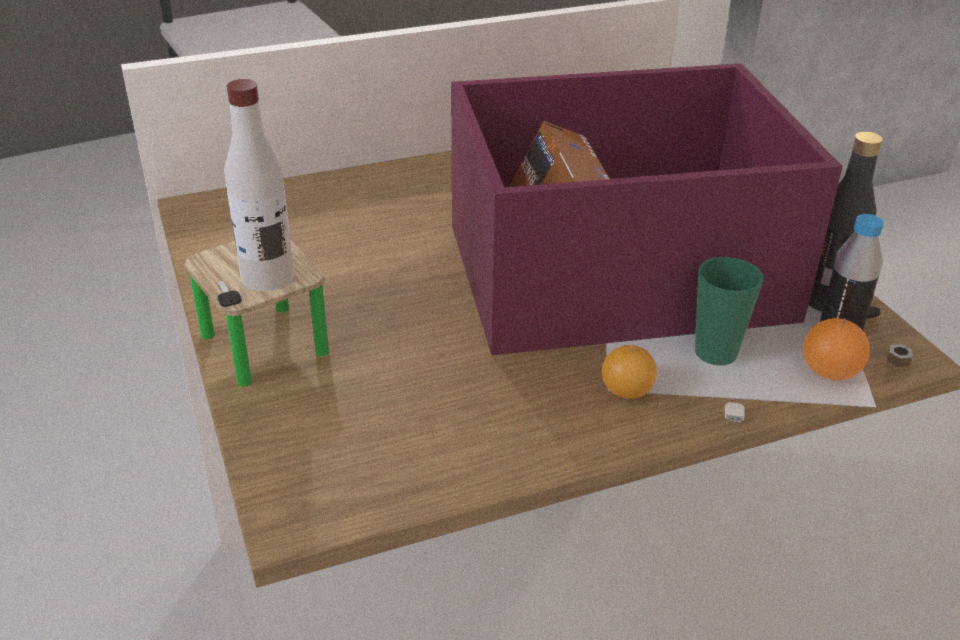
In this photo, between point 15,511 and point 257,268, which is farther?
point 15,511

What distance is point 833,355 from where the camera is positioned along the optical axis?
3.785 feet

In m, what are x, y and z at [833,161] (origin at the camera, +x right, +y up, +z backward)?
(0.402, 0.180, -1.164)

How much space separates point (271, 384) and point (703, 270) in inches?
20.34

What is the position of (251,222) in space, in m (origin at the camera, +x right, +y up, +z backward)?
(-0.242, 0.103, -1.086)

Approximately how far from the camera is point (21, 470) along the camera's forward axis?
84.82 inches

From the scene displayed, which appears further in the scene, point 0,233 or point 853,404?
point 0,233

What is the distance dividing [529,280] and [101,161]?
2.490 m

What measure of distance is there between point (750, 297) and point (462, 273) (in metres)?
0.396

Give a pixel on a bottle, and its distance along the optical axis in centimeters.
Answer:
(256,195), 106.7 centimeters

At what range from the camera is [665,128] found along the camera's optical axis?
1416 millimetres

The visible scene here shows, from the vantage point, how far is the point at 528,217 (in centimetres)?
111.9

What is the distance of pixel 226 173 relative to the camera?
1066 mm

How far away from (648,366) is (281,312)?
0.469 meters

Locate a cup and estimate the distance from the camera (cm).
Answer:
(724, 307), 115.5 cm

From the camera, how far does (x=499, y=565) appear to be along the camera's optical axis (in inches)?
77.30

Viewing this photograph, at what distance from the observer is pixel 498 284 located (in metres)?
1.165

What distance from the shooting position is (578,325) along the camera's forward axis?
4.009 feet

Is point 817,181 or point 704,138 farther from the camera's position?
point 704,138
